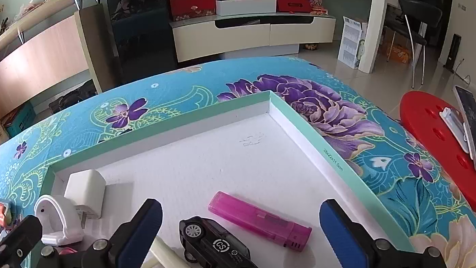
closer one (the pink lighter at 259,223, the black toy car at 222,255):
The black toy car.
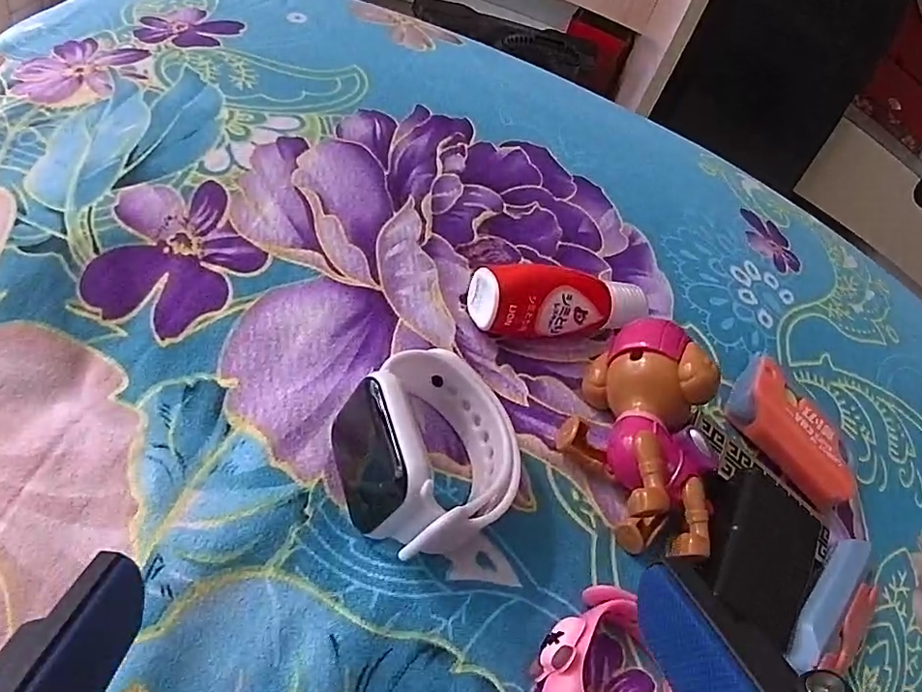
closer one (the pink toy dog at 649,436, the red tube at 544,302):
The pink toy dog.
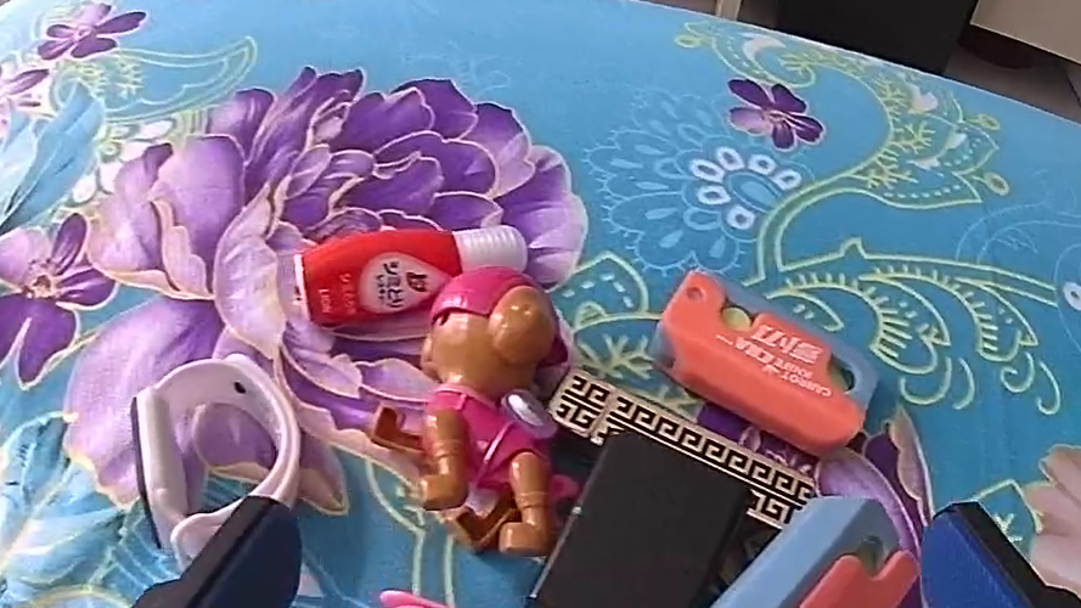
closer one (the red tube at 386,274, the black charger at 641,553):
The black charger.
